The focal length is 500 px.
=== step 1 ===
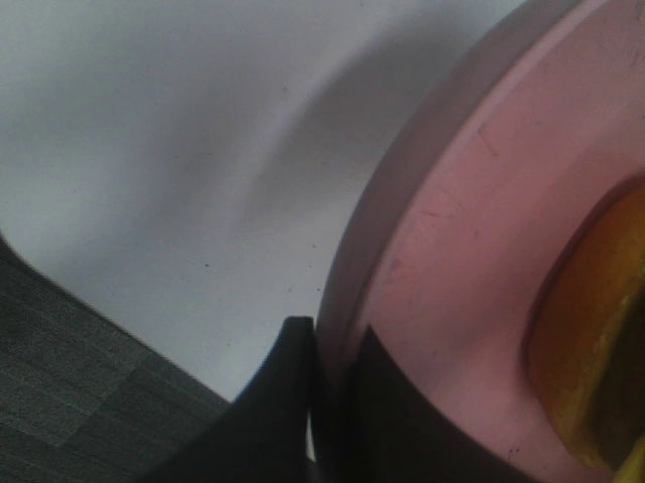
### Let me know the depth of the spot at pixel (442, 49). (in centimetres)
22.1 cm

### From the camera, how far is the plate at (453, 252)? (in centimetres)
12.6 cm

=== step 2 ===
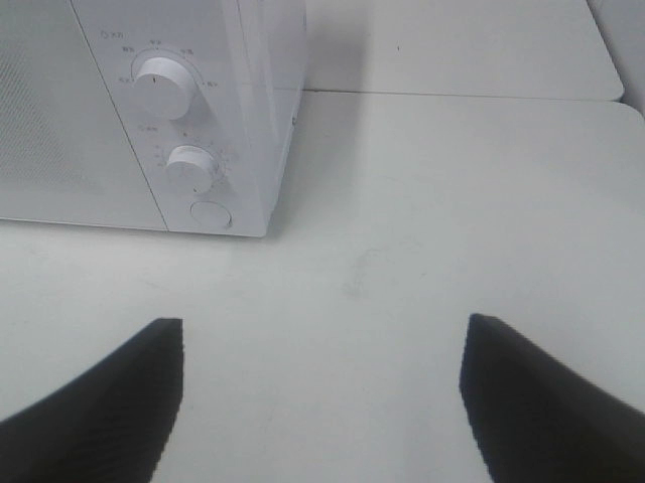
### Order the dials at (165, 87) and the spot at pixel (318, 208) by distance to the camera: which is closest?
the dials at (165, 87)

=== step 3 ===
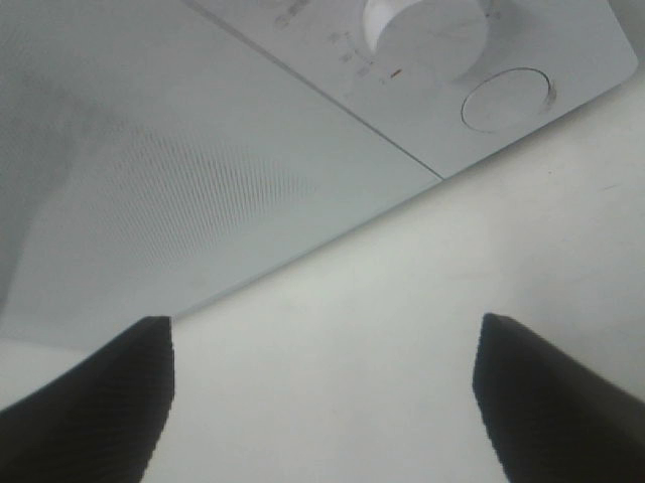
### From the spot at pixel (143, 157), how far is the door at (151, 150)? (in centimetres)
0.6 cm

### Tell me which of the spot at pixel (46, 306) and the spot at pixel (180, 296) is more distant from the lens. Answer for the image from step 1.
the spot at pixel (46, 306)

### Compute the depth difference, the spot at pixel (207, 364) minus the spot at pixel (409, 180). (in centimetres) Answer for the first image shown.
13.1 cm

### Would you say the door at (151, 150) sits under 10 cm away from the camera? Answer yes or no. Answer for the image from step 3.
no

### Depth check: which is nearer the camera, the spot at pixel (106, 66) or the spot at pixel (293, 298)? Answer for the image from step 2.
the spot at pixel (106, 66)

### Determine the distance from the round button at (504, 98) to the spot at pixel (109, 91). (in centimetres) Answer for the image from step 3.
14.5 cm

